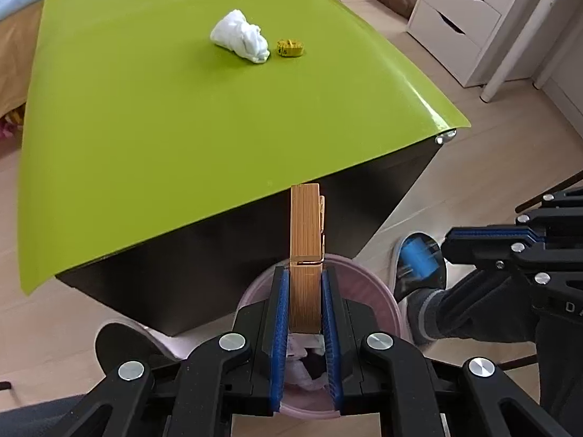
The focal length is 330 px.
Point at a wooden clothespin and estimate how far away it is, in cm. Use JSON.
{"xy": [305, 201], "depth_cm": 13.5}
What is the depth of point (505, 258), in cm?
14.2
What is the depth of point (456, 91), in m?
0.998
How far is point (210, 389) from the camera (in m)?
0.061
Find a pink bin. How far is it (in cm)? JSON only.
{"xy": [358, 285], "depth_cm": 43.9}
